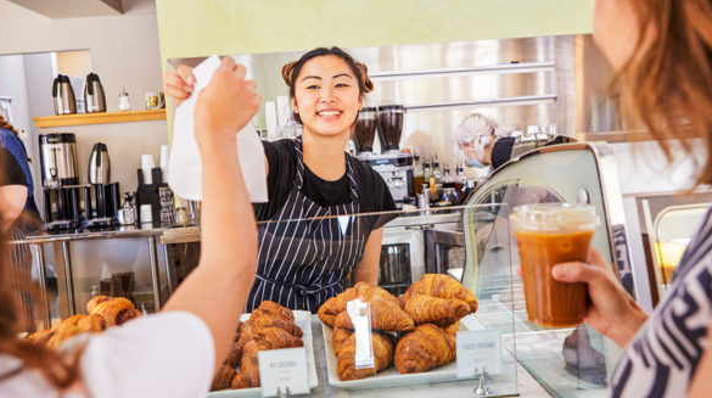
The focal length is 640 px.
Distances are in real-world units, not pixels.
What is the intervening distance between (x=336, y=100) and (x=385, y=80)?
6.77 ft

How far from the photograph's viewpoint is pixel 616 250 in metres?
1.28

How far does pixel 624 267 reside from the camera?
4.20 ft

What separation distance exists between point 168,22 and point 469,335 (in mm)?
3607

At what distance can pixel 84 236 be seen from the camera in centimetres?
455

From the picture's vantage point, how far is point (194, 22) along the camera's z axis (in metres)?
4.28

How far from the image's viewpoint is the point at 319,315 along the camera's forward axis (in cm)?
139

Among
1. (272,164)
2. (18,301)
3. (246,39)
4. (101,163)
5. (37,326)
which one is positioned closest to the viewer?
(18,301)

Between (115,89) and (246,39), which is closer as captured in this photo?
(246,39)

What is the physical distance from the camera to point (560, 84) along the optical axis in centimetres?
478

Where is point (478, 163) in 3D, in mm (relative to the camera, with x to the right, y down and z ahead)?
(940, -269, 4895)

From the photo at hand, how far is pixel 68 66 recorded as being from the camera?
7486 mm

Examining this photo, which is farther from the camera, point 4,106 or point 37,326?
point 4,106

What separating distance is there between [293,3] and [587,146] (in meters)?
3.34

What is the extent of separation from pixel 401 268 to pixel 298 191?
3.90 ft

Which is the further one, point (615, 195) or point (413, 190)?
point (413, 190)

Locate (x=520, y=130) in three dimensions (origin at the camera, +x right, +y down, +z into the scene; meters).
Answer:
(1.24, -0.52, 4.86)

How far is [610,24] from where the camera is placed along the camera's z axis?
700 mm

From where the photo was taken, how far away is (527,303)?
41.0 inches

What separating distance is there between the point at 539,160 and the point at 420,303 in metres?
0.49

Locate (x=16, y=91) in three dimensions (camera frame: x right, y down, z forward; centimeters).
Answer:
(-382, -120, 714)

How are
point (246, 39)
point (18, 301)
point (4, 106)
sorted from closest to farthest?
point (18, 301)
point (246, 39)
point (4, 106)

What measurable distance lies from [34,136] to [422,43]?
17.0 feet
